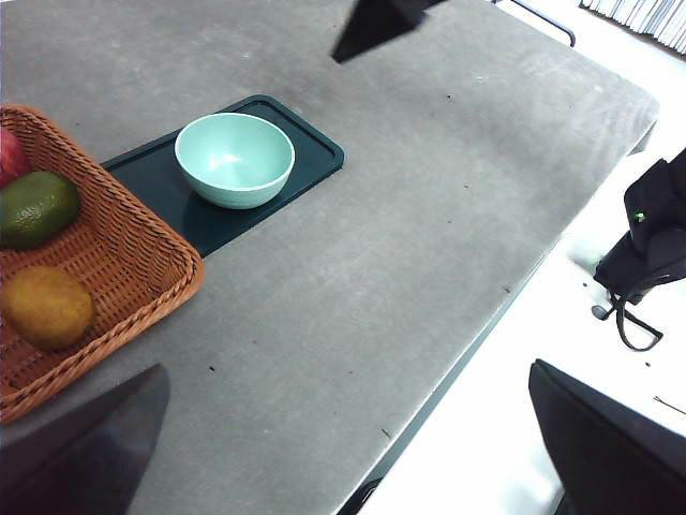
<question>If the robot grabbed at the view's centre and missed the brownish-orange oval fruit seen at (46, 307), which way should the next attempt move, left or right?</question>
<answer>Left</answer>
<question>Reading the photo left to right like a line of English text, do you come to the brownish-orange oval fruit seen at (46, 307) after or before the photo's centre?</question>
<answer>Before</answer>
